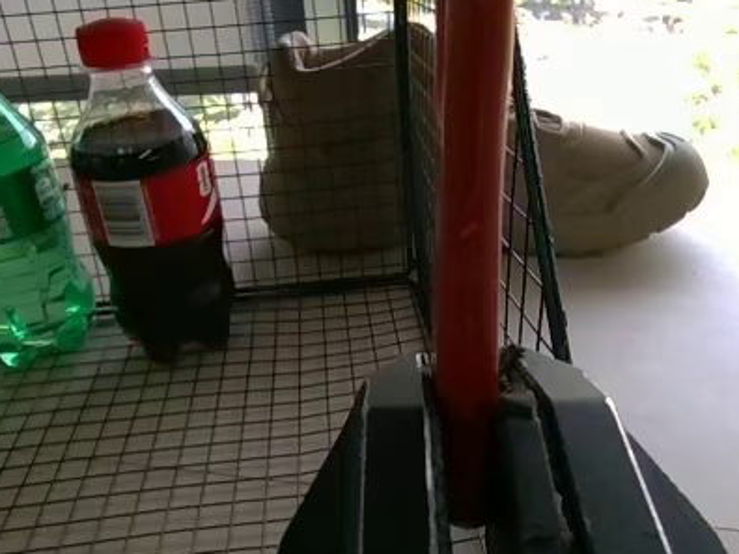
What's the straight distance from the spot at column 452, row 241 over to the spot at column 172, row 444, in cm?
26 centimetres.

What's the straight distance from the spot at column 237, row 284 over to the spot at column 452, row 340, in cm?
36 centimetres.

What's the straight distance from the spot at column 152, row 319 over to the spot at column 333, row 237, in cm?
13 centimetres.

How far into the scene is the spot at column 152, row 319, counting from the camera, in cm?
35 centimetres.

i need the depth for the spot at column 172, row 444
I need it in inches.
12 inches.

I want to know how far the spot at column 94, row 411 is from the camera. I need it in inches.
13 inches.

